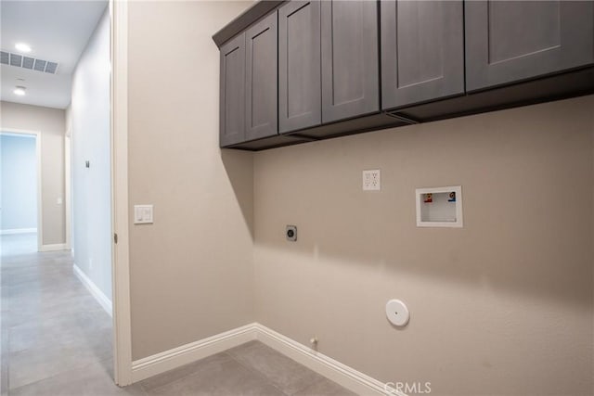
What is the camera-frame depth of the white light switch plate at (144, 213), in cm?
200.2
